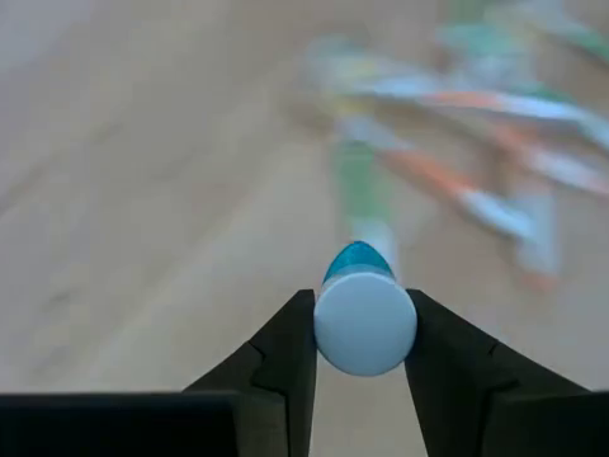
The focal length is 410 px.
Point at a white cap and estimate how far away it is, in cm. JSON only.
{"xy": [366, 316], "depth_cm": 8.7}
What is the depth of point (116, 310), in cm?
22.2
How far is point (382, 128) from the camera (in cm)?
26.4
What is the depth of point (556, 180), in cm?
28.8
